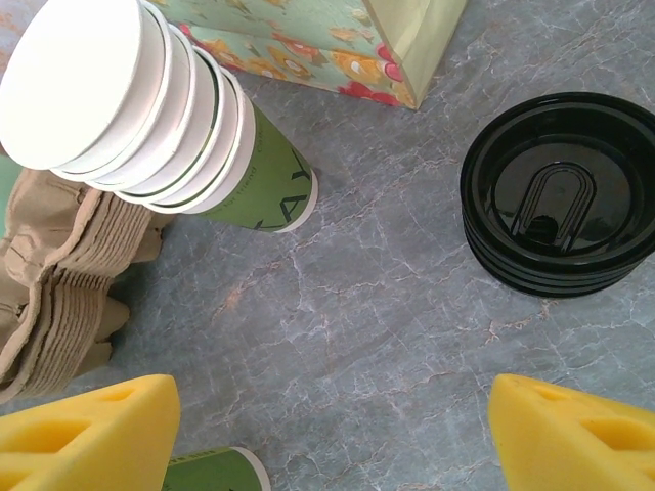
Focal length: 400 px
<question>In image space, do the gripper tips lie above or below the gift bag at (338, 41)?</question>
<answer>below</answer>
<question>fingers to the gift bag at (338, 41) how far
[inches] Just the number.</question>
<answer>8.2</answer>
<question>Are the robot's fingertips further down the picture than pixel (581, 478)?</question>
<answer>no</answer>
